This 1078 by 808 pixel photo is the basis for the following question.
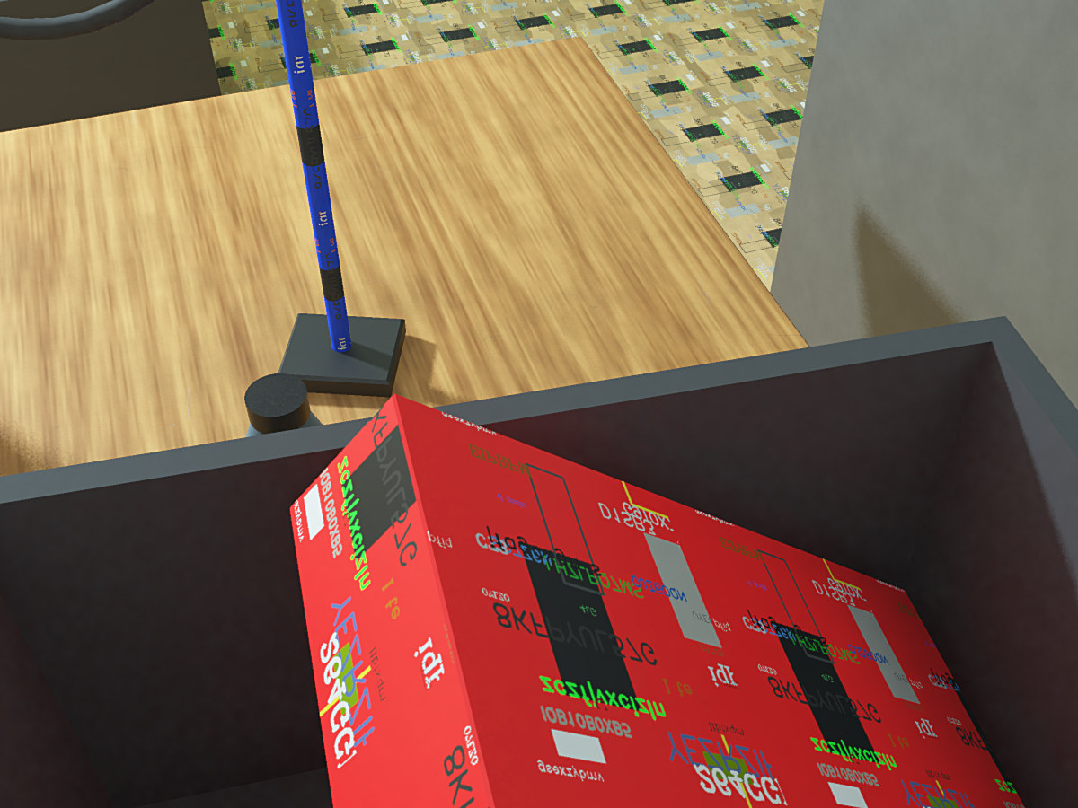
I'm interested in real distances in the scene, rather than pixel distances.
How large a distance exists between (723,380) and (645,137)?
0.548m

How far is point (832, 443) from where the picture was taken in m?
0.475

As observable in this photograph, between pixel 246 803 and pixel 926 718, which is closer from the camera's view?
pixel 926 718

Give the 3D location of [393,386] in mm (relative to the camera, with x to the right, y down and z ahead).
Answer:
(-91, -11, 743)

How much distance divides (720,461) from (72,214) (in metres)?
0.601

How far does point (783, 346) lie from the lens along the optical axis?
77.5cm

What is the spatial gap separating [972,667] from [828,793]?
0.586 feet

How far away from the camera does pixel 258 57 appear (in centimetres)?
269.5

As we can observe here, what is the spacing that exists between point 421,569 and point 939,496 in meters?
0.289

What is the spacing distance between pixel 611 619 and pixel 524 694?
0.182 feet

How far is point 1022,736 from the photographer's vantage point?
0.477 meters

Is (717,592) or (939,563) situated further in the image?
(939,563)

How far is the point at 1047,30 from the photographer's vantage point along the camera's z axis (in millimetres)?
859

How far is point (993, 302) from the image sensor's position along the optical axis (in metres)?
0.993

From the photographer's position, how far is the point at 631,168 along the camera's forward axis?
3.007 feet

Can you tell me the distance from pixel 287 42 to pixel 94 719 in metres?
0.334

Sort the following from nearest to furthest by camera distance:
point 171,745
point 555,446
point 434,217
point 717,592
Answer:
point 717,592, point 555,446, point 171,745, point 434,217

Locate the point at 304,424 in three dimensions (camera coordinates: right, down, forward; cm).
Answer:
(-11.5, 1.0, 58.2)

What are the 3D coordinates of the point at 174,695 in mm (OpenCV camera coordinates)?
(-151, 121, 494)

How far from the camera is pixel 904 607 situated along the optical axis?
500 millimetres

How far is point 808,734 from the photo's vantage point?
1.230ft

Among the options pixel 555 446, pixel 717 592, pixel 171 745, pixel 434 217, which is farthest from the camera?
pixel 434 217
